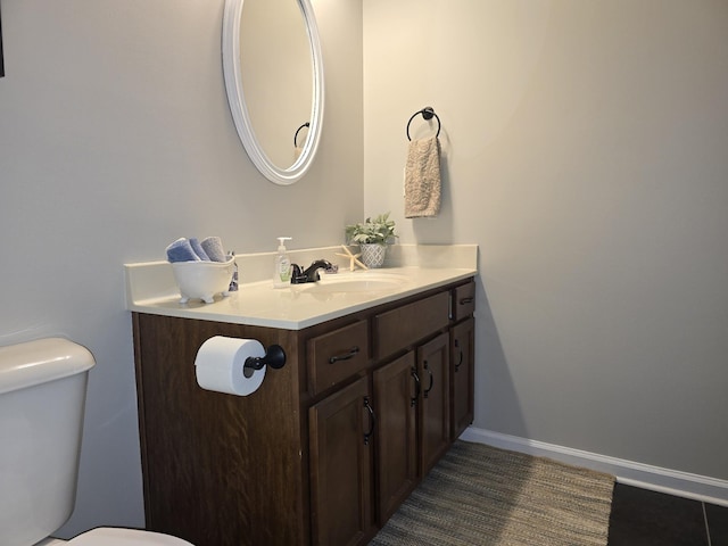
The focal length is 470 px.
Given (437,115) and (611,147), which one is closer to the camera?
(611,147)

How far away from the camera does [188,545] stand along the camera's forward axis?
34.5 inches

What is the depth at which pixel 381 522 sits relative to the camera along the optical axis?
4.61ft

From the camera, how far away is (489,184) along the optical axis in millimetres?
2080

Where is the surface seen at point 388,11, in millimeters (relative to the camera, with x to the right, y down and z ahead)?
(118, -1257, 2262)

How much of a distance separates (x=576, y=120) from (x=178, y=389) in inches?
68.9

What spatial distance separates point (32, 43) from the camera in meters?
1.07

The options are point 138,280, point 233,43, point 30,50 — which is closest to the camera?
point 30,50

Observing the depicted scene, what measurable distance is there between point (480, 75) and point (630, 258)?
1.00 metres

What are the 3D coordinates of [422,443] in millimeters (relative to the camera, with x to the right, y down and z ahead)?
(207, 601, 1660)

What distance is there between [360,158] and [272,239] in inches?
30.9

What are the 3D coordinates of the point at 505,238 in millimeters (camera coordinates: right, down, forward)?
(623, -153, 2066)

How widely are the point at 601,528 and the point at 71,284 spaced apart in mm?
1792

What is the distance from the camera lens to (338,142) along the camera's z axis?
2176 millimetres

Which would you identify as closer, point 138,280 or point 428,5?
point 138,280

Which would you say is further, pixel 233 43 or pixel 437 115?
pixel 437 115

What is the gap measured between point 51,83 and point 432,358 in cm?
140

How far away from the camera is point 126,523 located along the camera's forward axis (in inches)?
51.2

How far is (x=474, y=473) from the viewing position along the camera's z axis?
1.94 metres

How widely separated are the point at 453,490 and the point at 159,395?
1.17m

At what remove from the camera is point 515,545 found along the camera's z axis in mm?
1514

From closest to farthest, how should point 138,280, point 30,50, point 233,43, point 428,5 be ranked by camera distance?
1. point 30,50
2. point 138,280
3. point 233,43
4. point 428,5

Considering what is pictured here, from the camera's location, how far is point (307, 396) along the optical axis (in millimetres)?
1088
